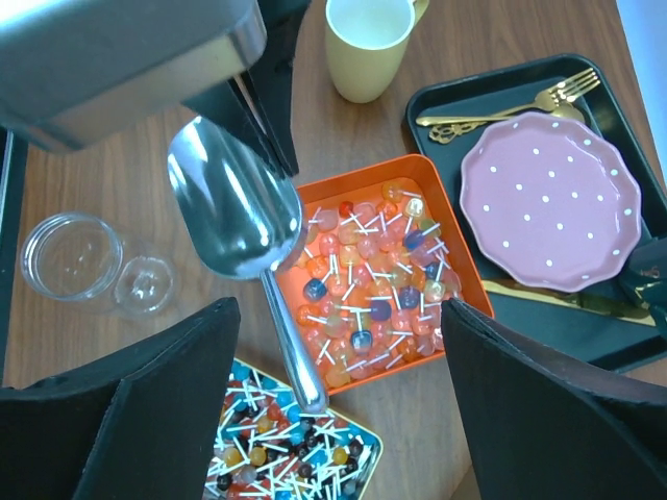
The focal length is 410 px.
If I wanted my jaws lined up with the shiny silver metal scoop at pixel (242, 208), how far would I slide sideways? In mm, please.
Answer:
left by 50
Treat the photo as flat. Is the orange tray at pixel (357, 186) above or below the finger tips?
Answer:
above
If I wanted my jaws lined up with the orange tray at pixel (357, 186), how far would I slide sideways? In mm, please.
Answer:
right by 18
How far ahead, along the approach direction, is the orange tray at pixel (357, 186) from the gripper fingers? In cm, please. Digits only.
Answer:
24.7
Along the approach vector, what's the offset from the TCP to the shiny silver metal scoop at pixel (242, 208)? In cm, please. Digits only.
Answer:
7.2
